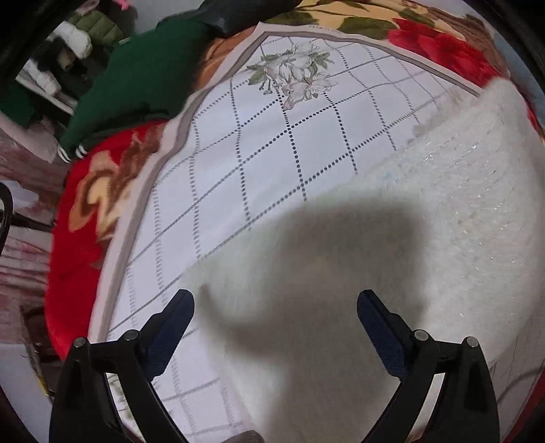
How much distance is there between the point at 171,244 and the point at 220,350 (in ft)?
0.384

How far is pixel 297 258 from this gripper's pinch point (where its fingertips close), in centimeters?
4.0

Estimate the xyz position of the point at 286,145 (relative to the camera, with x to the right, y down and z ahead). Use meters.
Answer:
(0.011, -0.081, 0.191)

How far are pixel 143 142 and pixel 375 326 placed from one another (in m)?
0.331

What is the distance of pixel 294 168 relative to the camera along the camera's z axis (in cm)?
18.2

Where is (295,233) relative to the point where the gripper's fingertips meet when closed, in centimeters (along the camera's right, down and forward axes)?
(1.7, -3.1, 3.9)

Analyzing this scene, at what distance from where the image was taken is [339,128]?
0.596 feet

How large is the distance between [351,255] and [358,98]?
17.5 cm

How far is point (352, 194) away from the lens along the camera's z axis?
0.544 feet

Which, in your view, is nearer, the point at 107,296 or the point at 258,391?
the point at 258,391

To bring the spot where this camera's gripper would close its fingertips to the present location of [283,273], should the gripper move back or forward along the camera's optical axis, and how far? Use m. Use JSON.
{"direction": "forward", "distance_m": 0.033}

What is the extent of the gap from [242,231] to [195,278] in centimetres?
6.3

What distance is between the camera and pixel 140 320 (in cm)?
18.2

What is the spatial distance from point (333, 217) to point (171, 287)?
16.8 centimetres

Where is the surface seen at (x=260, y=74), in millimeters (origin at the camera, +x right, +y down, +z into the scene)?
(-20, -217, 233)

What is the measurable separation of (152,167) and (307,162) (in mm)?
198

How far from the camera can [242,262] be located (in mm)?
174

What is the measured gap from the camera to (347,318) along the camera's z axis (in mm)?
144

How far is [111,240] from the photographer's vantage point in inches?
8.77

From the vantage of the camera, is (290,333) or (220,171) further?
(220,171)

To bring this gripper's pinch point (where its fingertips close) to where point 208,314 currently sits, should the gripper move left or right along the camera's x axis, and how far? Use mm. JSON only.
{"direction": "left", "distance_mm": 59}

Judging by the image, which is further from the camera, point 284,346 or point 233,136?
point 233,136

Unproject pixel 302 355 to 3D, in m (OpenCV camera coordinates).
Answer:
(0.022, 0.101, 0.144)

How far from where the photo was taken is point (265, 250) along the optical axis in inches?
6.78

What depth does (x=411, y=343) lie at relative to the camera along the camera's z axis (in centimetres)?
6.1
